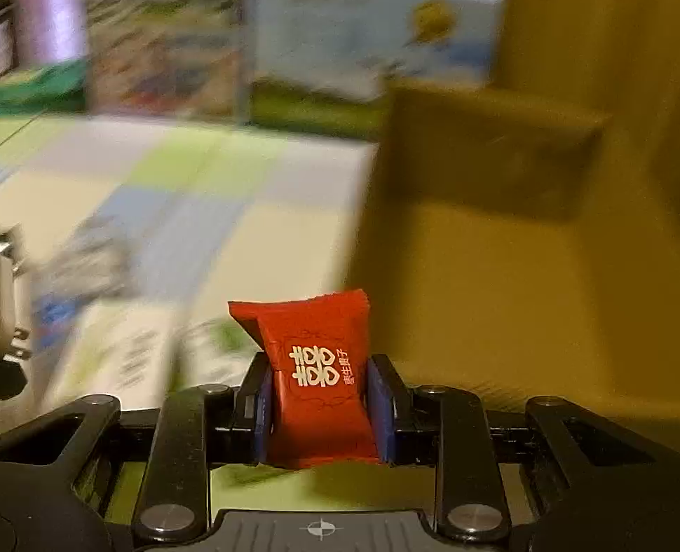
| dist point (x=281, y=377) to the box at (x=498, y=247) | 39 cm |
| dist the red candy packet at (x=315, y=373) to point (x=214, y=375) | 20 cm |
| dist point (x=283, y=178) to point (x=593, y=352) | 34 cm |
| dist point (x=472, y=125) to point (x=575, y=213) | 14 cm |
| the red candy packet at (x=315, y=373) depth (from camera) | 13 cm |
